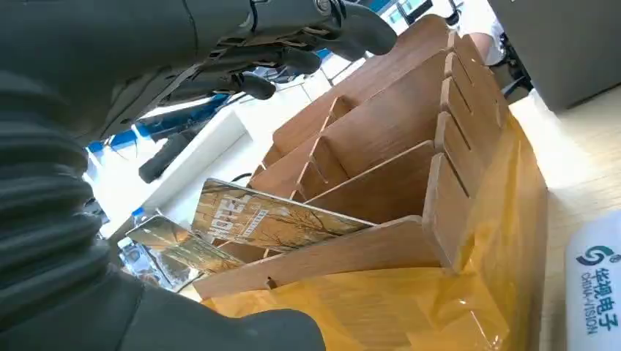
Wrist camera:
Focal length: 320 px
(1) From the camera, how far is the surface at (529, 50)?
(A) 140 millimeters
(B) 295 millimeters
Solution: B
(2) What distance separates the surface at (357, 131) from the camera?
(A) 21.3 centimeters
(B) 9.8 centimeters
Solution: A
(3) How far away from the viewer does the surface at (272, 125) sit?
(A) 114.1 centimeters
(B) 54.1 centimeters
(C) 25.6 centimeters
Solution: B
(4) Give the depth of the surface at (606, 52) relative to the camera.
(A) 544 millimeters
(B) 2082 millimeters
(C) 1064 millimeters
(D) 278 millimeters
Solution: D
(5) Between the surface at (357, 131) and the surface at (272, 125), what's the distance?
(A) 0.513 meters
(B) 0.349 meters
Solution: B
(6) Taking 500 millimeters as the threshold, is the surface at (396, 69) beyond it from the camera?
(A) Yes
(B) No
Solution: B
